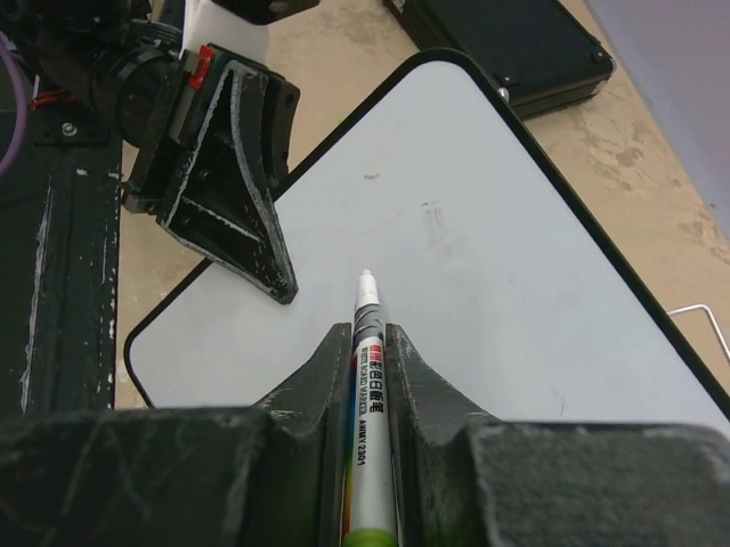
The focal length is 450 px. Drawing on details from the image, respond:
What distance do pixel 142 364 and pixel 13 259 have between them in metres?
0.206

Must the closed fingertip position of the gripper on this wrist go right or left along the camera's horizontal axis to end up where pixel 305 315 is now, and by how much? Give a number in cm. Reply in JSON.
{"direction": "left", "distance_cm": 3.7}

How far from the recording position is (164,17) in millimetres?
525

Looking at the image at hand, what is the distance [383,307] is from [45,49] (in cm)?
22.2

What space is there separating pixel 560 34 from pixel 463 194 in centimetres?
51.6

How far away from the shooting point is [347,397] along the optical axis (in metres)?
0.109

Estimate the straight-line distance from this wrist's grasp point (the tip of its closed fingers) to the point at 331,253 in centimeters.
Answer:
9.8

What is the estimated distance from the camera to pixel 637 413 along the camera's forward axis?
0.619 feet

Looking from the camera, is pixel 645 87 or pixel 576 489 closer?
pixel 576 489

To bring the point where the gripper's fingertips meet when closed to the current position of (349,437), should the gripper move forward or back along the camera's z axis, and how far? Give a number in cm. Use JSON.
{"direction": "back", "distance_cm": 4.8}

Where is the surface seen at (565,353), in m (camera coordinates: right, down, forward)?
(0.084, 0.032, 0.197)

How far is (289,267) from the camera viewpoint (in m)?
0.243

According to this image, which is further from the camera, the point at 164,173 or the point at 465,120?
the point at 164,173

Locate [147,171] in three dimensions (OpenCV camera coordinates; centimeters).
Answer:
(-11.6, -5.6, 22.9)

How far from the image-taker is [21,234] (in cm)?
40.9

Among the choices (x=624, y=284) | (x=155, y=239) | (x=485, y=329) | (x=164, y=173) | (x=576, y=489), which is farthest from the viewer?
(x=155, y=239)

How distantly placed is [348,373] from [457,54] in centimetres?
16.0

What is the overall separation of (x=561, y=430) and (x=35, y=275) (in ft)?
1.579

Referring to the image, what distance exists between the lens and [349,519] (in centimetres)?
8.4

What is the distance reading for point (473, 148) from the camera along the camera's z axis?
206 millimetres

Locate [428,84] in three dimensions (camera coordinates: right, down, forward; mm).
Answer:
(26, -92, 210)

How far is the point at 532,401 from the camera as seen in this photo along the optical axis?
0.203 m

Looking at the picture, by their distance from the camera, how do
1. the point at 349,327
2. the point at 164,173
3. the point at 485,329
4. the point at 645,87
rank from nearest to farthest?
1. the point at 349,327
2. the point at 485,329
3. the point at 164,173
4. the point at 645,87

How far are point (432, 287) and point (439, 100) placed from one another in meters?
0.088

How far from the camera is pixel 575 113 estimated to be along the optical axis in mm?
618

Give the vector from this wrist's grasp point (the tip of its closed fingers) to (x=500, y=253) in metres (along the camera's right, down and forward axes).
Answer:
(0.059, -0.030, 0.056)

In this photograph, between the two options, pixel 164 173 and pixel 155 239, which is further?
pixel 155 239
